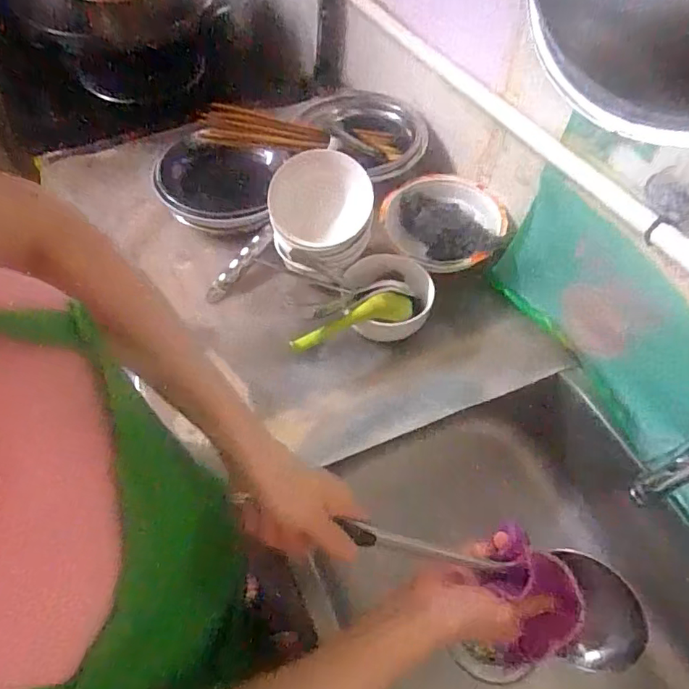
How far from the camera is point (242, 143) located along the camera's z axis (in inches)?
28.47

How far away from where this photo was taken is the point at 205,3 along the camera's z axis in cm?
88.6

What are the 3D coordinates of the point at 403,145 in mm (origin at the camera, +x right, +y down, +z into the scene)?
(80, -271, 734)

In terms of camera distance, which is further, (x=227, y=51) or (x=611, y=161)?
(x=227, y=51)

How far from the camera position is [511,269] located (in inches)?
25.85

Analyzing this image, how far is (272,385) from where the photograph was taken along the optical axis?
591 mm

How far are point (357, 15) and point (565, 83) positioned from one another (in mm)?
550

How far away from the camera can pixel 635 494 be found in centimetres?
38.8

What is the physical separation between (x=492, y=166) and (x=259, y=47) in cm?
50.9

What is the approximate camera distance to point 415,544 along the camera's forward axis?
0.41 meters

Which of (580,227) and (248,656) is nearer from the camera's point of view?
(248,656)

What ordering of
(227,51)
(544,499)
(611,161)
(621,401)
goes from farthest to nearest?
1. (227,51)
2. (544,499)
3. (621,401)
4. (611,161)

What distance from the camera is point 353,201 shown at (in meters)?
0.56

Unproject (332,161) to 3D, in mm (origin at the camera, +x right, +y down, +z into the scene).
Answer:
(-13, -193, 563)

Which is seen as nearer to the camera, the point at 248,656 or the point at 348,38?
the point at 248,656

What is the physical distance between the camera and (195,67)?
977mm

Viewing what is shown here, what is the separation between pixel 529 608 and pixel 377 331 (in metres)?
0.30

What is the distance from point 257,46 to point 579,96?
0.76 m

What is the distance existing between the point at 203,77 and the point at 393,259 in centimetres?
61.8

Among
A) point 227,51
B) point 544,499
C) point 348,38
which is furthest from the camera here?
point 227,51

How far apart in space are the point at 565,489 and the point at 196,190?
62.8 cm

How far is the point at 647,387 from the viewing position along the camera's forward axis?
1.830 feet

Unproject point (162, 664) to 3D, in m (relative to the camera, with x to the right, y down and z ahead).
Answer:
(-0.120, 0.211, 0.334)
